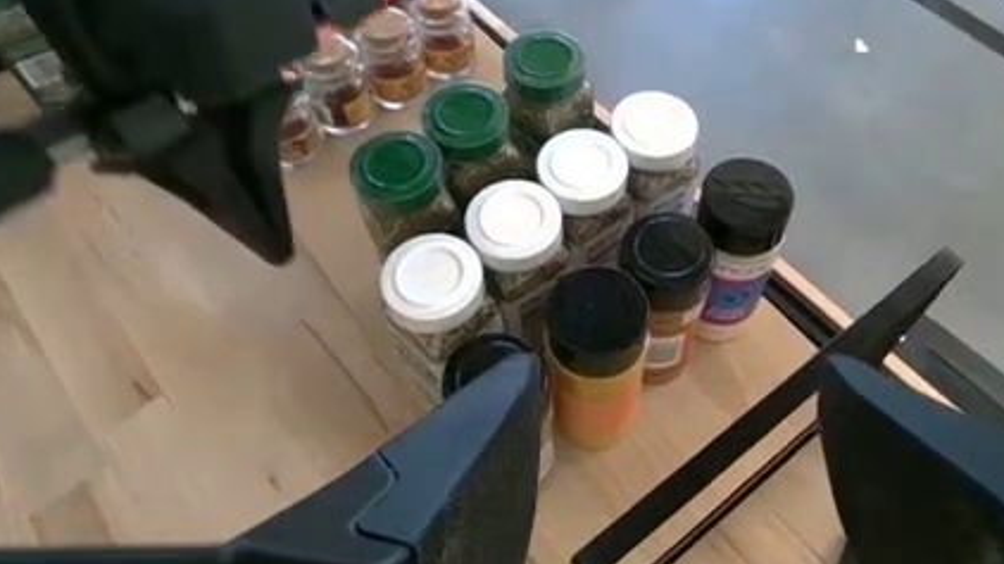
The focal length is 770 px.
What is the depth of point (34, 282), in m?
0.502
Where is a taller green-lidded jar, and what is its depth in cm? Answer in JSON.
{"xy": [398, 160], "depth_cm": 37.8}
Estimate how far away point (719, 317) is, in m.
0.419
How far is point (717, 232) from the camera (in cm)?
36.3
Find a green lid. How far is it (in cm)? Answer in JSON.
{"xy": [541, 60], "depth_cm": 41.3}
